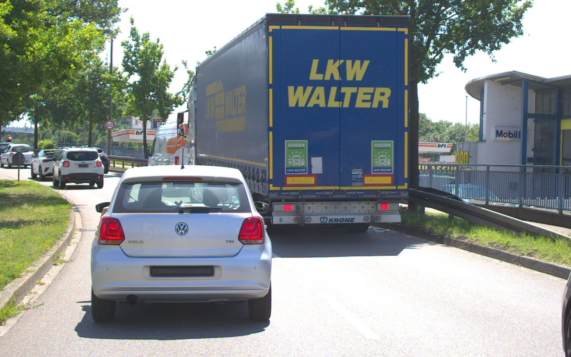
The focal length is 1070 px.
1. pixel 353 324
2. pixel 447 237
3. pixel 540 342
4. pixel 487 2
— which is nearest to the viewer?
pixel 540 342

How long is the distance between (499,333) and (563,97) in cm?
4011

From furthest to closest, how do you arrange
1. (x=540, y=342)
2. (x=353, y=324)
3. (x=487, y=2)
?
(x=487, y=2) > (x=353, y=324) > (x=540, y=342)

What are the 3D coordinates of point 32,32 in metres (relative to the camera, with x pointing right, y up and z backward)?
(-5.48, 3.14, -23.11)

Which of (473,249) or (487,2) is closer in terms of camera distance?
(473,249)

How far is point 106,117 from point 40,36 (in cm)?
4655

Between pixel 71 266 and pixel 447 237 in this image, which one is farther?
pixel 447 237

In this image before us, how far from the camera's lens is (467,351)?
8.66 metres

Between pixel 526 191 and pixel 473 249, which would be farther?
pixel 526 191

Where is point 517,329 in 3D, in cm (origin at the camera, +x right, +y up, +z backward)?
(212, -137, -973)

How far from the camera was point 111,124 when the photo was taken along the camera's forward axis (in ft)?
217

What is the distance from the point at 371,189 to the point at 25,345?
10622mm

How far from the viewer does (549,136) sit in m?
49.5

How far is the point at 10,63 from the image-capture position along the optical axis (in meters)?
21.6

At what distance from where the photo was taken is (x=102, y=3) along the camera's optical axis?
32401 mm

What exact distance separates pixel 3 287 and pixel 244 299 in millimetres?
3481

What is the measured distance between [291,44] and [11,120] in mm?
20311

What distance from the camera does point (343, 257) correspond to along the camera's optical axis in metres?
16.7

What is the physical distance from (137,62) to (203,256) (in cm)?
4994

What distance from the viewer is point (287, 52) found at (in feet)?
60.3

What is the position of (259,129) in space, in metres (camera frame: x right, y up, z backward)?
(-0.50, 0.94, -20.64)

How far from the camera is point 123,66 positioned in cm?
6620

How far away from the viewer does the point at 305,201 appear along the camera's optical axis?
1897 cm
